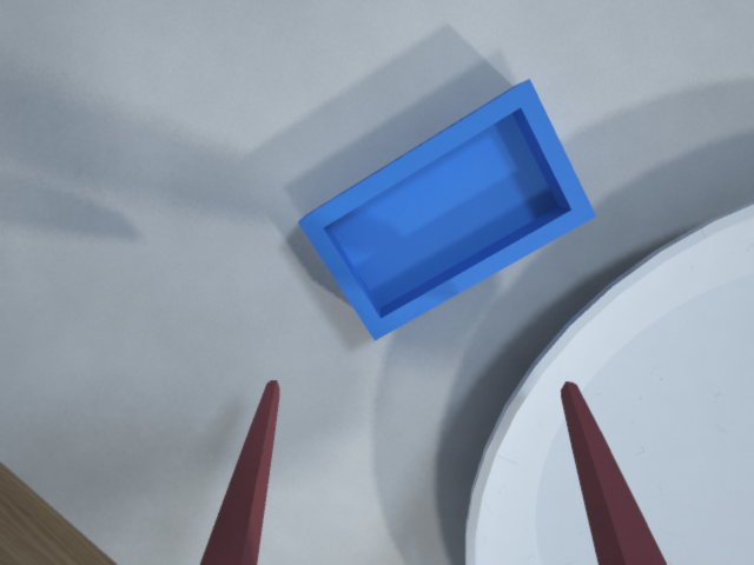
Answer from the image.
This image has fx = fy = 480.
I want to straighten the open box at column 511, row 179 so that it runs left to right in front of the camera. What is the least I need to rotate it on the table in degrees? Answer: 31
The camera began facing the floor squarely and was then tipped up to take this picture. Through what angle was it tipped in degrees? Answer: 15
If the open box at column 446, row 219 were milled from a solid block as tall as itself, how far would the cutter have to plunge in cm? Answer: 1.1
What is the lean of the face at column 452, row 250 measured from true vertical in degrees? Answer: 90
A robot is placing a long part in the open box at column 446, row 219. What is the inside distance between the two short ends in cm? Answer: 6.5
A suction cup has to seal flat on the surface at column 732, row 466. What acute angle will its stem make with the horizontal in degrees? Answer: 90
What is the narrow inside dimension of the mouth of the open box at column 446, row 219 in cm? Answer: 3.3
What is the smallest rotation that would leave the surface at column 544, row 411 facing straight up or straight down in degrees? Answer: 22
